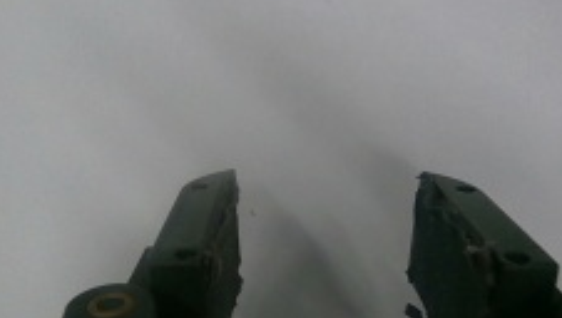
### Please tell me the depth of the spot at [354, 130] as seen from the camera.
A. 29.4cm B. 13.6cm C. 63.6cm D. 6.3cm
B.

### What's the camera's distance to the spot at [269, 11]?
A. 14.8cm B. 3.6cm C. 1.8cm D. 7.3cm
A.

### Can you measure the spot at [36, 202] to the spot at [312, 120]?
A. 6.9cm B. 13.6cm
A.

### Say whether the spot at [518, 165] is located less than 10cm from the camera that shot this.
A. No B. Yes
A.

### Give the 3D distance separating the spot at [339, 214] and the spot at [543, 232].
A. 4.9cm B. 1.2cm C. 2.4cm
A.

